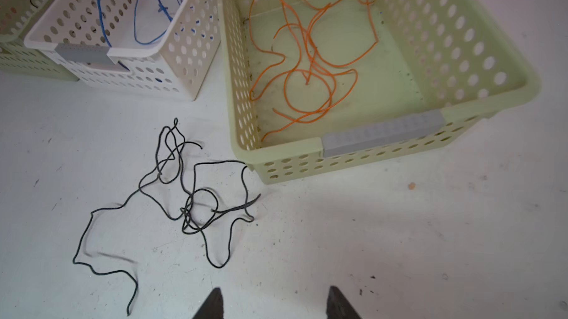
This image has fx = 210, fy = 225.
Scanning the gripper right-to-left across the camera view, does it line up with the grey strip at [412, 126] after or before crossing where it is now?
Answer: before
With col = 1 - int(2 * x / width), which index would the pale green basket at [445, 63] get, column 0 or column 1?
Answer: column 0
Would the grey strip be in the half of this photo touching the neighbouring image if the neighbour went on the right?
Answer: yes
